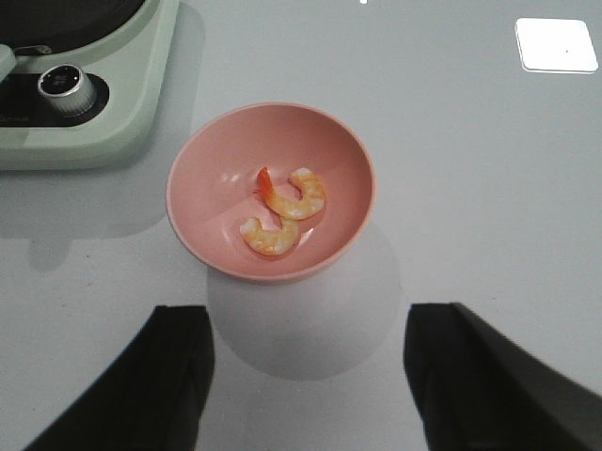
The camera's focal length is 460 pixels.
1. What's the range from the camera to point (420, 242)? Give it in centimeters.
33.9 centimeters, roughly.
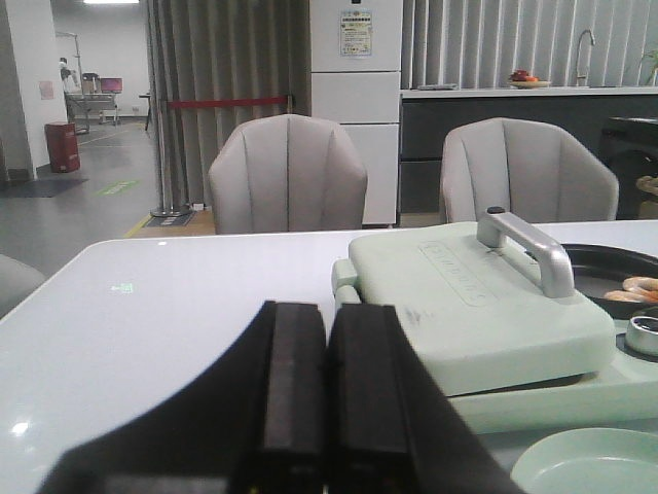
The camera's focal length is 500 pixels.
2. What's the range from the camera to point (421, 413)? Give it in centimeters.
7.9 centimeters, roughly.
